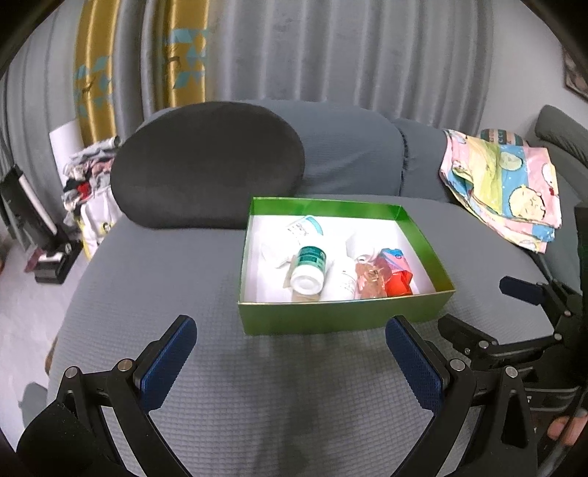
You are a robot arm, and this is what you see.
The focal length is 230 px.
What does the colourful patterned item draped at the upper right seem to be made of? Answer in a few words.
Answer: Soft fabric
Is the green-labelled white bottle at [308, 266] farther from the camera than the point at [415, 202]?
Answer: Nope.
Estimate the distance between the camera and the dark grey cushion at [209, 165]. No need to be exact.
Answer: 37 centimetres.
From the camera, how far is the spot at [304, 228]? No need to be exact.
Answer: 34 centimetres.
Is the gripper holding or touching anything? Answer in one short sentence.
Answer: The gripper's fingers are open and not holding anything.
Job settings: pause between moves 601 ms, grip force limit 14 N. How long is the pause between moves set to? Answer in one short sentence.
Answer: The pause between moves is set to 601 ms.
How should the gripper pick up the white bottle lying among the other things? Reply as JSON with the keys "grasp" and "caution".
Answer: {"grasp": "close the fingers gently across the sides of the bottle", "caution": "avoid squeezing hard or knocking the items packed next to it"}
